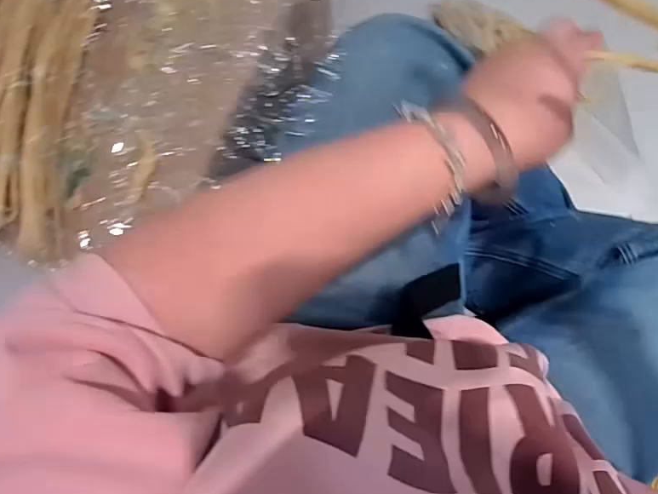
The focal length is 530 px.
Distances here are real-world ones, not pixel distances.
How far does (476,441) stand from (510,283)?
37.4 centimetres

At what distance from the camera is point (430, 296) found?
432 mm

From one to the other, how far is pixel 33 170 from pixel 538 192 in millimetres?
506

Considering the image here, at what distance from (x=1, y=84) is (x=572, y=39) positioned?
400 mm

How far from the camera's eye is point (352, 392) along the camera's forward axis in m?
0.20

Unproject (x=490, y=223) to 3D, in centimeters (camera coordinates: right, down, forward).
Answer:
(17.7, -2.7, 55.9)

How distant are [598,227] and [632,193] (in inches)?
8.93

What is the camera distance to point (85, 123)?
0.38m

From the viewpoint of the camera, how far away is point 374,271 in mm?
405

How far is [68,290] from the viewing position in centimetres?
18.5

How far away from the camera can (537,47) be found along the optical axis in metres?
0.27

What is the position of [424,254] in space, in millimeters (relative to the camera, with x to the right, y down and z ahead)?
(79, 6, 429)

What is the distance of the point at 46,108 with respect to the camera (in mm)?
349

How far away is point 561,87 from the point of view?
10.03 inches

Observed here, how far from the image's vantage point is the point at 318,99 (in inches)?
15.24

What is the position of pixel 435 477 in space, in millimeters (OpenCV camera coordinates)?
(40, 86, 181)
